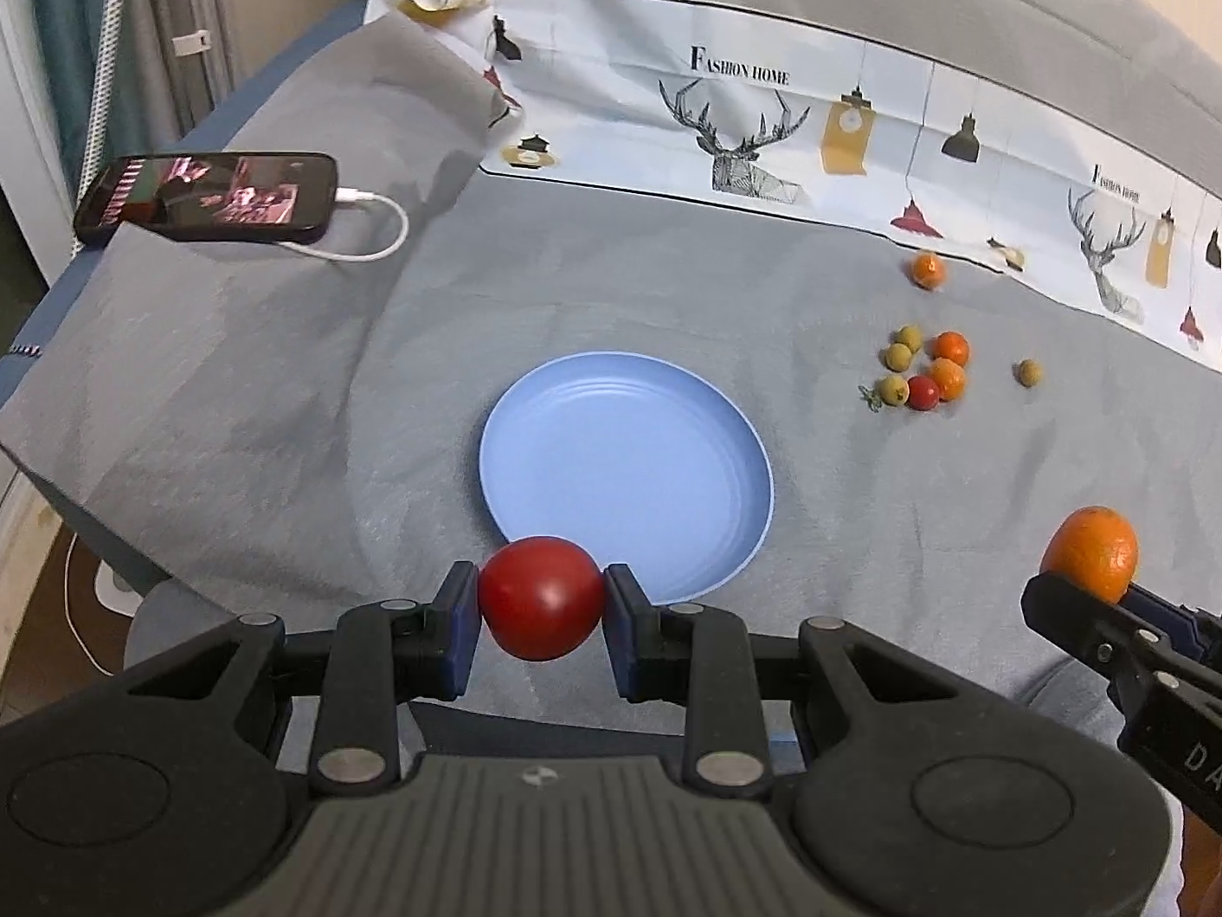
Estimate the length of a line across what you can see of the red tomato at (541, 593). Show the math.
Real span ≈ 2.8 cm
Edge pixels: (521, 540), (564, 655)
Span in pixels = √((564 - 521)² + (655 - 540)²) = 123 px
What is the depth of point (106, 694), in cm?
6.3
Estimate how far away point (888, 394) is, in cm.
50.9
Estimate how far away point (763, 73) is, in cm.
64.9
